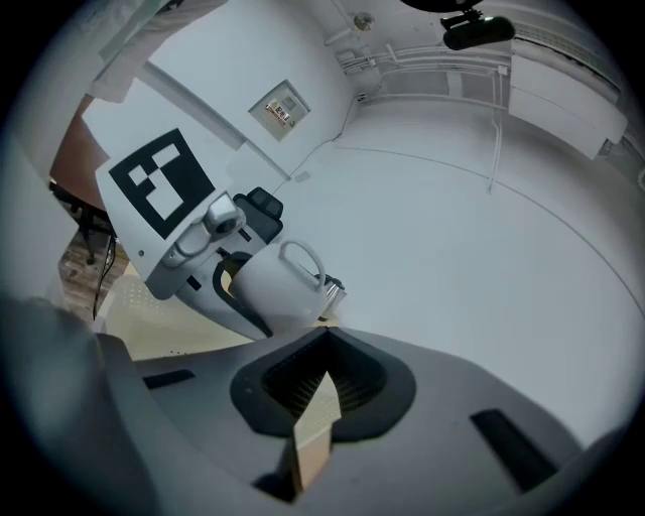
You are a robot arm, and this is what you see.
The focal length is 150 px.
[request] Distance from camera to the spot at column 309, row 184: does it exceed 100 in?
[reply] no
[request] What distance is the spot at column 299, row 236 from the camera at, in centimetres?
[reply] about 125.3 cm
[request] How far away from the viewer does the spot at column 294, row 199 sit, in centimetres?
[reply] about 148.5 cm
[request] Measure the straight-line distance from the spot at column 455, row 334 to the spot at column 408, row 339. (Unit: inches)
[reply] about 8.7 in
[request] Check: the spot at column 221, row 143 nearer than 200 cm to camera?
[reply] yes
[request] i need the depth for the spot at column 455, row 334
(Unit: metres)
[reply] about 0.525 m
